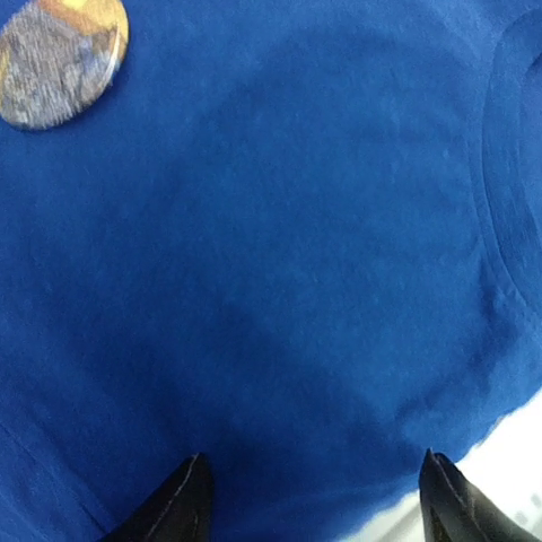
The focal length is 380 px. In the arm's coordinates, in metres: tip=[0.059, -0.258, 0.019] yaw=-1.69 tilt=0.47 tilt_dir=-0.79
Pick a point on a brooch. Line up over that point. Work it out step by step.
Brooch: pixel (57, 58)
Where the gripper would land: (307, 463)
Gap right in the image ≈ -0.066 m
Gap up in the image ≈ 0.112 m
Image right, in the arm's axes = (cos(yaw), sin(yaw)) = (cos(-1.69), sin(-1.69)) = (-0.119, -0.993)
Image up, in the arm's axes = (-sin(yaw), cos(yaw)) = (0.993, -0.119)
Move = gap right × image right + gap up × image up = -0.066 × (-0.119, -0.993) + 0.112 × (0.993, -0.119) = (0.119, 0.052) m
Goal = tip + move = (0.059, -0.258) + (0.119, 0.052) = (0.178, -0.206) m
Distance to move = √(0.119² + 0.052²) = 0.130 m
Lined up already (within 0.02 m)? 0.130 ≥ 0.02, so no
